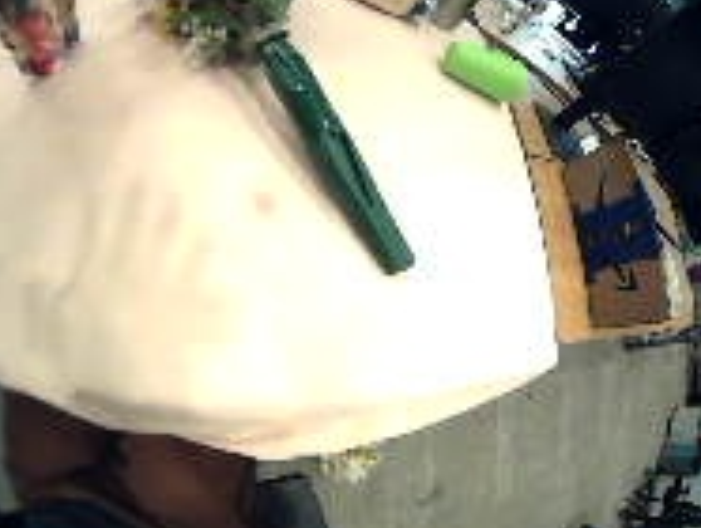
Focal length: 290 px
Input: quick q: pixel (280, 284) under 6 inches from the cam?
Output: no
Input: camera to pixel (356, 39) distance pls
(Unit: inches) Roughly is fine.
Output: 14 inches
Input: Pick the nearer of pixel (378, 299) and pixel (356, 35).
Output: pixel (378, 299)
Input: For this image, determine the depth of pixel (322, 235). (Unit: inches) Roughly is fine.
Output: 10 inches
